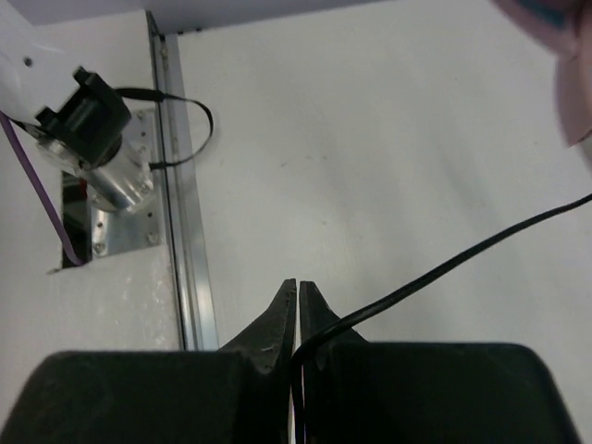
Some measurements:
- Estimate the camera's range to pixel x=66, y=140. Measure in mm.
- 306 mm
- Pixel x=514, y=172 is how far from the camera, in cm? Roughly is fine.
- 46 cm
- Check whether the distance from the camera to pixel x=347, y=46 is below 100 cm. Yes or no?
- yes
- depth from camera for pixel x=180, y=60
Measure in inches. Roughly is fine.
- 21 in
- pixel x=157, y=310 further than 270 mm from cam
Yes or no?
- yes
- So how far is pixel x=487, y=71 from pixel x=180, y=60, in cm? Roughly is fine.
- 45 cm
